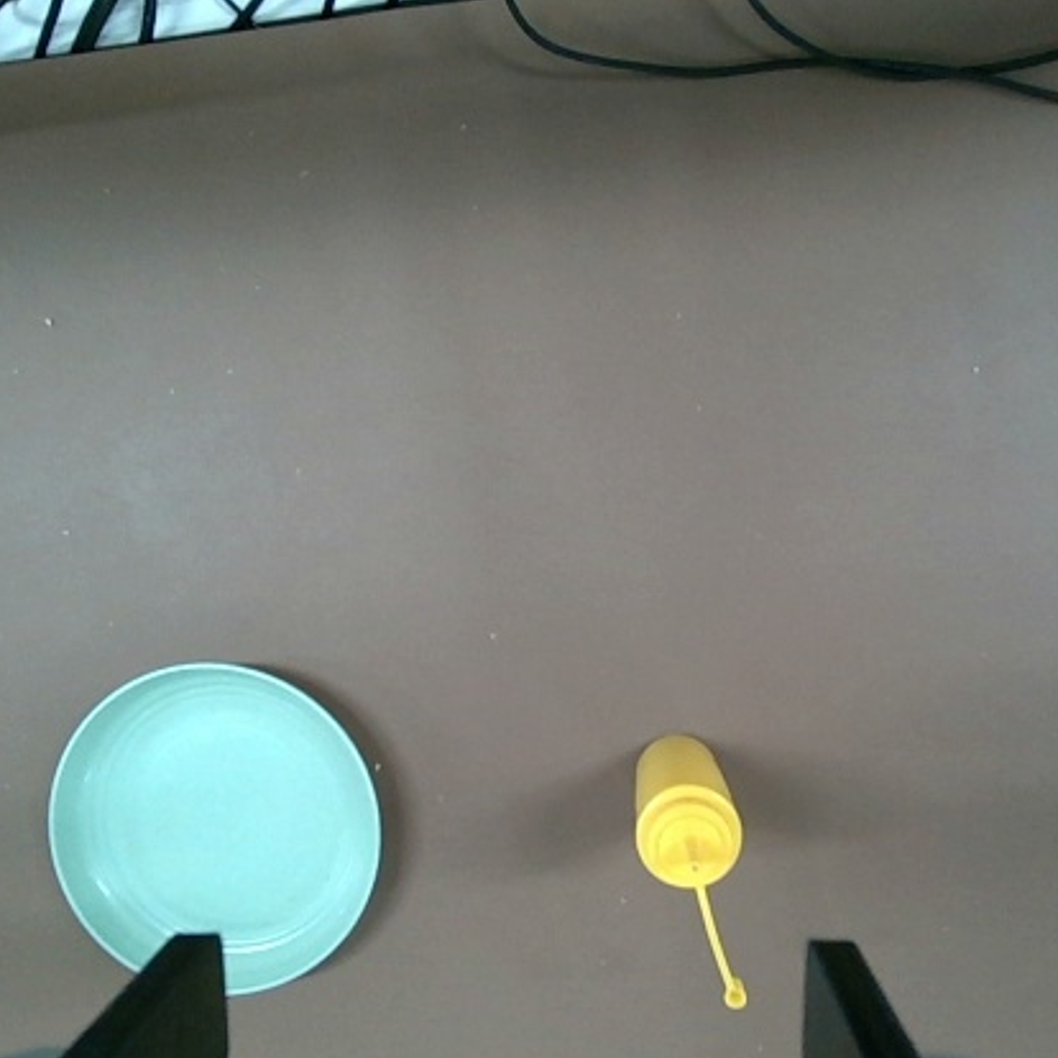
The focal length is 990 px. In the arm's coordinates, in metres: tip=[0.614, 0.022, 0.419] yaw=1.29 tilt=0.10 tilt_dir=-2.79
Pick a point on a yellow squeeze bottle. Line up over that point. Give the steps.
Yellow squeeze bottle: pixel (688, 826)
Spot straight below the gripper: (608, 680)
Error right in the picture: about 0.040 m
Error up in the picture: about -0.049 m
Picture right, in the arm's axes = (cos(yaw), sin(yaw)) = (cos(1.29), sin(1.29)) = (0.277, 0.961)
Picture up, in the arm's axes = (-sin(yaw), cos(yaw)) = (-0.961, 0.277)
Move = error right * picture right + error up * picture up = 0.040 * (0.277, 0.961) + (-0.049) * (-0.961, 0.277) = (0.058, 0.025) m
New position = tip + move = (0.614, 0.022) + (0.058, 0.025) = (0.672, 0.047) m
Length of the move = sqrt(0.058^2 + 0.025^2) = 0.063 m
Lined up to begin with (within 0.02 m)? 0.063 >= 0.02, so no
